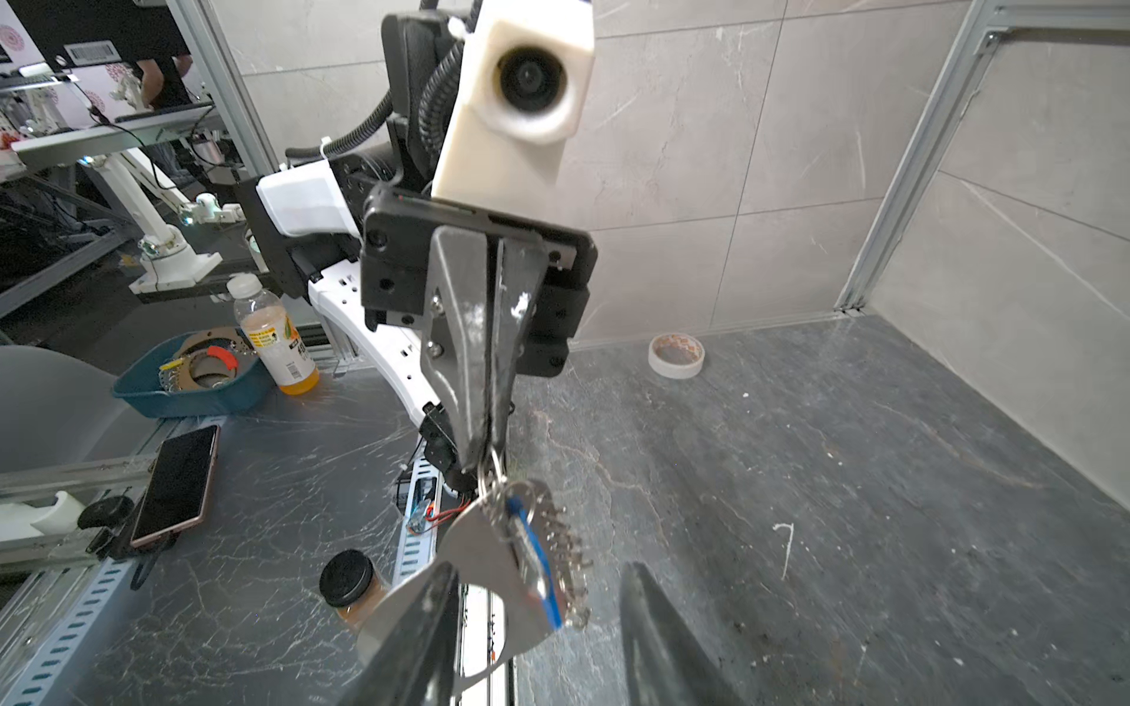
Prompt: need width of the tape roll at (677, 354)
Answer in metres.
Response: Roughly 0.095 m

